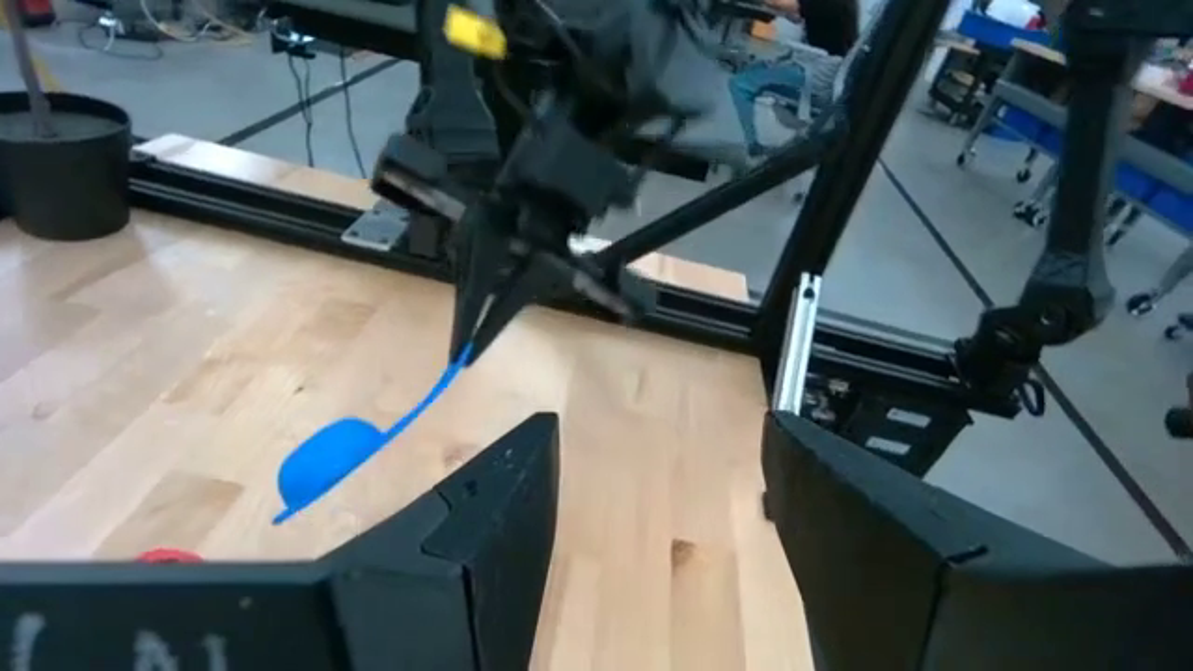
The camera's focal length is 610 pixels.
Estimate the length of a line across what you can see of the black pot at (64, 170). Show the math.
Real size: about 13.3 cm
Edge pixels: (66, 94), (66, 239)
Size in pixels = 239 - 94 = 145 px
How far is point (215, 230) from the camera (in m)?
0.603
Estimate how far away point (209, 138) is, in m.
2.615
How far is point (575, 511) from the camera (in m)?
0.422
